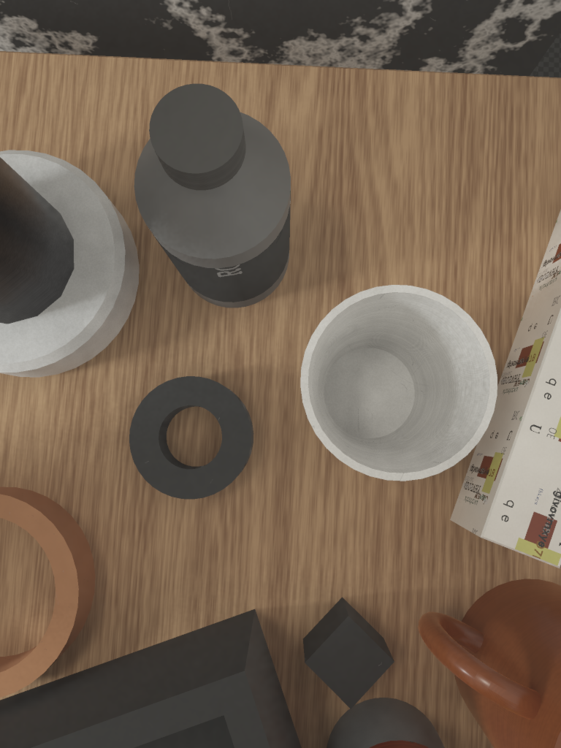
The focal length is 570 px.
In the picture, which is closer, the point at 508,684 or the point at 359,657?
the point at 508,684

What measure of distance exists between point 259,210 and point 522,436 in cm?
15.3

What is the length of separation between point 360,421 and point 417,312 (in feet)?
0.260

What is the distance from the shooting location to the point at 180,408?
294mm

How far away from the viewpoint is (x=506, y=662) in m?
0.238

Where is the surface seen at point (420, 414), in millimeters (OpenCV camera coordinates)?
(70, 20, 286)

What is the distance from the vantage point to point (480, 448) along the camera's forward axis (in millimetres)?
295

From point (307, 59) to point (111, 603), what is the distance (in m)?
0.502

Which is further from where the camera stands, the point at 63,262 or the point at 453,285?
the point at 453,285

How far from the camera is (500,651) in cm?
24.6

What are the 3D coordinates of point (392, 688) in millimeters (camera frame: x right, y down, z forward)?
(58, 162, 292)

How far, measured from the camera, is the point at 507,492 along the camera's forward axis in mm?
253

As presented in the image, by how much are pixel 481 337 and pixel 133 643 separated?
0.230 m

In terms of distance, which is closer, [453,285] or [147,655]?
[147,655]

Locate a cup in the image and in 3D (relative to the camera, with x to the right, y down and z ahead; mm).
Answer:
(399, 383), at (63, 5, 302)

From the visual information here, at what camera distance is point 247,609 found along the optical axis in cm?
29.6

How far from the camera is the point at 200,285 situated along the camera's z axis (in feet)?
0.891

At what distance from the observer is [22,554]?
0.983ft
